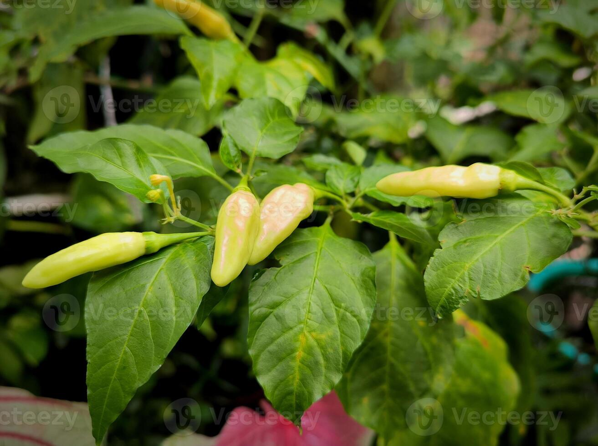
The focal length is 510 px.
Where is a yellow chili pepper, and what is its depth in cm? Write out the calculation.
Position in the image: (98, 255)
Opposite edges: (23, 280), (206, 234)
Apparent span = sqrt((206 - 23)**2 + (280 - 234)**2) = 189 px
True span ~ 5.5 cm
Distance = focal length * true span / apparent span = 510 * 5.5 / 189 = 14.8 cm
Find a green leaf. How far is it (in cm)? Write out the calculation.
Position in the image: (139, 321)
Opposite edges: (94, 434), (187, 241)
Apparent span = sqrt((187 - 94)**2 + (434 - 241)**2) = 214 px
True span ~ 6.1 cm
Distance = focal length * true span / apparent span = 510 * 6.1 / 214 = 14.5 cm
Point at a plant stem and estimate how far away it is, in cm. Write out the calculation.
Position in the image: (194, 223)
Opposite edges: (177, 216), (213, 230)
Apparent span = sqrt((213 - 177)**2 + (230 - 216)**2) = 39 px
True span ~ 1.2 cm
Distance = focal length * true span / apparent span = 510 * 1.2 / 39 = 15.7 cm
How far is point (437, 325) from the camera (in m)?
0.189
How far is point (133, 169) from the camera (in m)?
0.160
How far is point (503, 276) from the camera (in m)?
0.149
